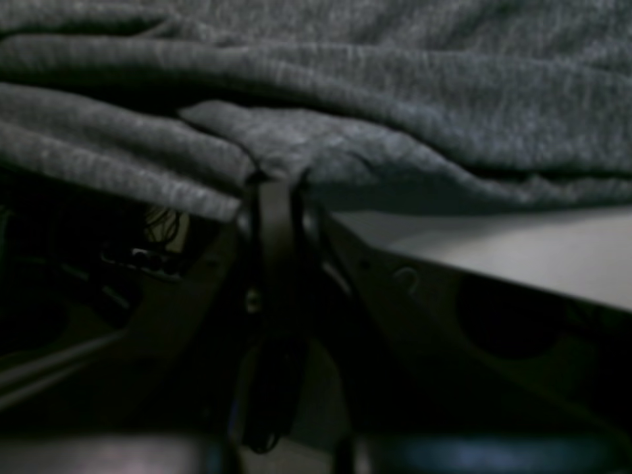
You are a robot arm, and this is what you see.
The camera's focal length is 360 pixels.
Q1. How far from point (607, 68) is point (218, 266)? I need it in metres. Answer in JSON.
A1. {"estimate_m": 0.161}

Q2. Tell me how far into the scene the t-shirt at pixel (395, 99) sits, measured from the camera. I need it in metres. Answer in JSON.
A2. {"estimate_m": 0.136}

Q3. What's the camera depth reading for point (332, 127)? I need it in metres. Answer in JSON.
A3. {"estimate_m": 0.131}

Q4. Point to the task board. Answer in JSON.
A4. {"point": null}

